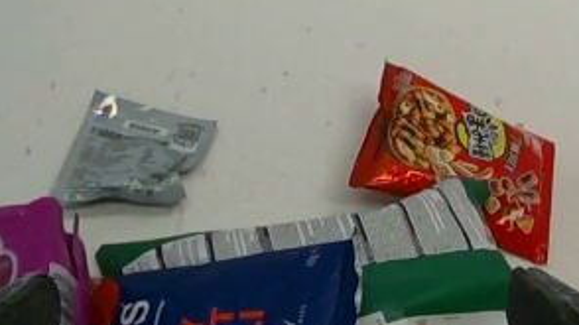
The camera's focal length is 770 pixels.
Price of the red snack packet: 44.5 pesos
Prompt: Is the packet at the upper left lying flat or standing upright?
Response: It is lying flat on the surface.

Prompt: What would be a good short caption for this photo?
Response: Colourful snack packets on a white surface

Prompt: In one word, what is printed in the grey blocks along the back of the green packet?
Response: Text

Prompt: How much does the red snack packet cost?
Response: The red snack packet costs 44.5 pesos.

Prompt: Is the width of the silver packet @ column 138, row 150 above 60 mm? Answer yes or no.
Response: yes

